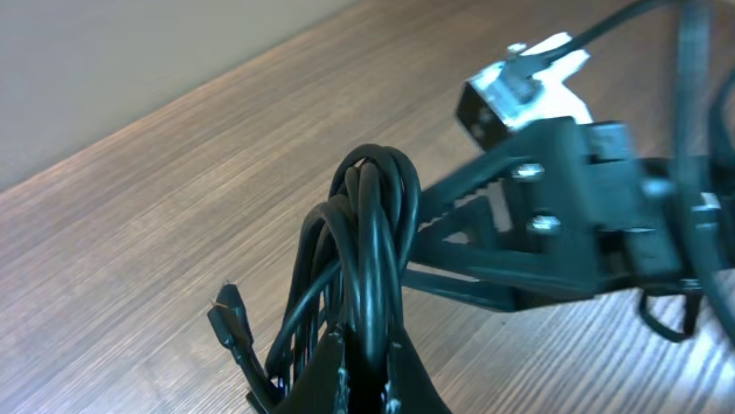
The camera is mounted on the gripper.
Q1. Please estimate how far the spot at x=228, y=132 lies from the spot at x=228, y=71. In cm, please. Format: JSON
A1. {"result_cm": 11.6}

Q2. Assess if the spot at x=228, y=71 is at a larger distance from the camera than the spot at x=628, y=378. Format: JSON
A2. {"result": true}

Q3. What is the depth value of the spot at x=348, y=350? In cm, please. Format: JSON
A3. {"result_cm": 9.2}

Q4. How far is the spot at x=228, y=132 from where the picture was taken? In cm, please. Format: JSON
A4. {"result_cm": 47.1}

